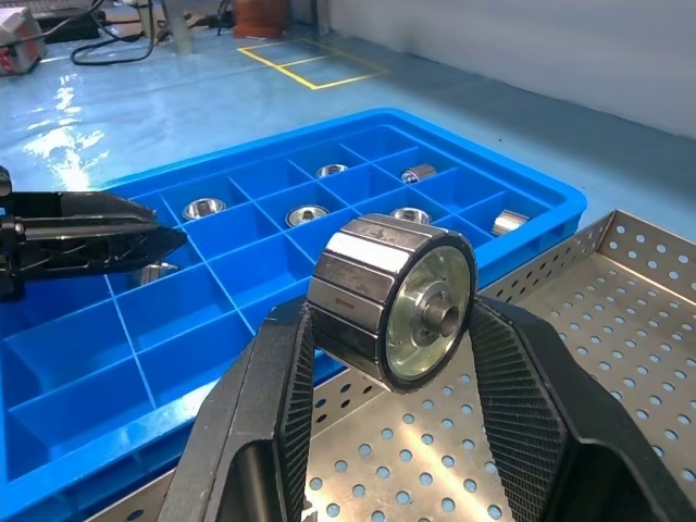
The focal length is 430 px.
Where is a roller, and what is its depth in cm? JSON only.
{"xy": [390, 299], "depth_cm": 8.5}
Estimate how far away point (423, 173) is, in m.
0.363
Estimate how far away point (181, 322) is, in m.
0.276
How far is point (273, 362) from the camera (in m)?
0.071
